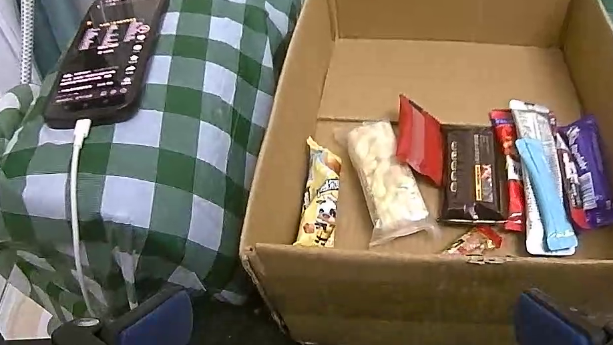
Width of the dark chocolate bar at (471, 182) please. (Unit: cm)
5.3 centimeters
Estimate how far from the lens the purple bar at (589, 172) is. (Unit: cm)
39.9 centimeters
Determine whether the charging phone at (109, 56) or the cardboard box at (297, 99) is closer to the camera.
The charging phone
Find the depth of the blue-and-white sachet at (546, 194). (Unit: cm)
38.9 centimeters
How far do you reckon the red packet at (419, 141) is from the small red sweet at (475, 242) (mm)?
99 millimeters
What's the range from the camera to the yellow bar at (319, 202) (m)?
0.395 meters
